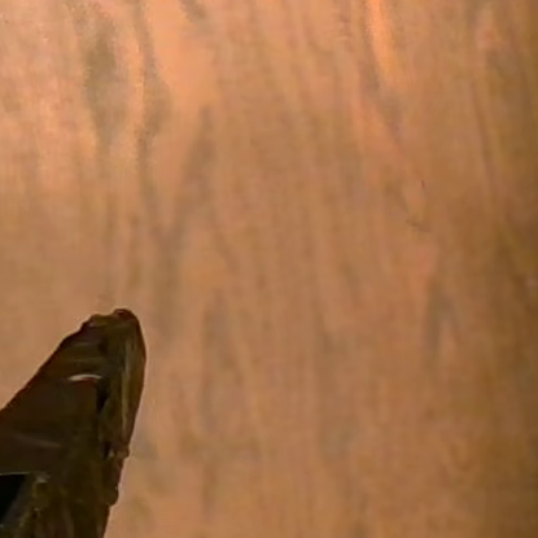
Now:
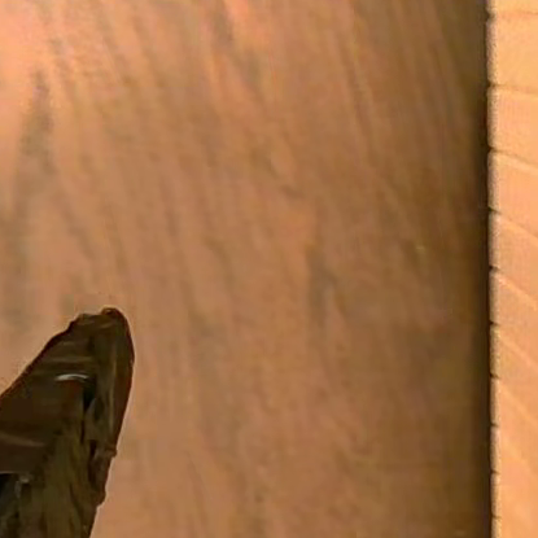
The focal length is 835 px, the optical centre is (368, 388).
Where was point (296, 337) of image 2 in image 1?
[411, 358]
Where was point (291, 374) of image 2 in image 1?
[403, 392]
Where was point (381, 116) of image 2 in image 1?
[505, 159]
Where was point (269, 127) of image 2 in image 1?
[403, 166]
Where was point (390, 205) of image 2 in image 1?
[507, 241]
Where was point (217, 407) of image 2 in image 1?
[334, 419]
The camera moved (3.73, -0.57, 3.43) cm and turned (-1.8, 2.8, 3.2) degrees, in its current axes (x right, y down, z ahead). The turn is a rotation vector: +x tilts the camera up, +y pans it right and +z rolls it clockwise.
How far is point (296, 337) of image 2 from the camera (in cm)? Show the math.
Match in image 1: (411, 358)
Lens distortion: small
With the camera's turn undone = (411, 358) rotated by (1.8, -2.8, -3.2) degrees = (368, 331)
Shift in x = 368 - 296 = 72 px
Pixels from centre = 368 - 368 = 0 px
Depth = (focal length * move right - pixels from centre * move ahead) / shift = (835 * 3.73 - 0 * 3.43) / 72 = (3114.55 - 0) / 72 = 3114.55 / 72 = 43.3 cm
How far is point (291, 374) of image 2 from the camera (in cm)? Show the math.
Match in image 1: (403, 392)
Lens distortion: small
With the camera's turn undone = (403, 392) rotated by (1.8, -2.8, -3.2) degrees = (362, 365)
Shift in x = 362 - 291 = 71 px
Pixels from centre = 362 - 368 = -6 px
Depth = (focal length * move right - pixels from centre * move ahead) / shift = (835 * 3.73 - (-6) * 3.43) / 71 = (3114.55 - (-20.58)) / 71 = 3135.13 / 71 = 44.2 cm
